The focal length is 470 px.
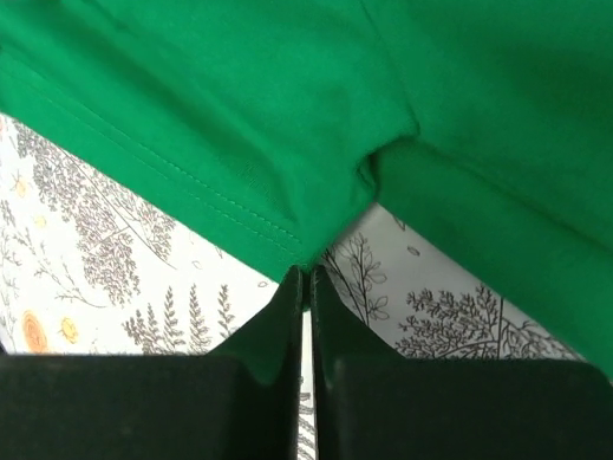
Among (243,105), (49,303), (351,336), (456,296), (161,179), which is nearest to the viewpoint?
(351,336)

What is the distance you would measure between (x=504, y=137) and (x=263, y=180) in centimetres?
7.6

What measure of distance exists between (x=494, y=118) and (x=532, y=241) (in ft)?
0.101

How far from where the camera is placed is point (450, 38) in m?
0.103

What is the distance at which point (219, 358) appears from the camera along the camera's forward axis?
0.118 ft

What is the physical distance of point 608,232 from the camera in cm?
9.6

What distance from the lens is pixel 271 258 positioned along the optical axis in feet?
0.525

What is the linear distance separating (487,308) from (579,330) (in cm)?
2.3

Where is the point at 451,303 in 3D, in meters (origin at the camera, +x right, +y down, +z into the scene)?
(0.041, 0.020, 0.130)

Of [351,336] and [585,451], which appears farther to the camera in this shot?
[351,336]

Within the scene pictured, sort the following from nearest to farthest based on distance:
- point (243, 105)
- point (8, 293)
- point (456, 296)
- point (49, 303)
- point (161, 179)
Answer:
1. point (456, 296)
2. point (243, 105)
3. point (161, 179)
4. point (49, 303)
5. point (8, 293)

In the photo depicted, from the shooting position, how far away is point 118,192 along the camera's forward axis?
221 millimetres

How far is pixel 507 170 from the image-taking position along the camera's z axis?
0.104 m

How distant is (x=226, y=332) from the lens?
0.193 m

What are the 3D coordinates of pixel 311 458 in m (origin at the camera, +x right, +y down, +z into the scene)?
(0.001, 0.030, 0.062)

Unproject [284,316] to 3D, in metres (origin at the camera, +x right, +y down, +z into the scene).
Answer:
(-0.005, 0.019, 0.101)

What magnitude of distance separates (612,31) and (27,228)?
315 mm

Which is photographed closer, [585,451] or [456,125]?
[585,451]

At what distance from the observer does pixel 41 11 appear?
171 millimetres

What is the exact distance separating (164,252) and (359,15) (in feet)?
0.445

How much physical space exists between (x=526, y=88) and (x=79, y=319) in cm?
26.4

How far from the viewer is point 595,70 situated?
0.090m

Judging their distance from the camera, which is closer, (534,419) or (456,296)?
(534,419)
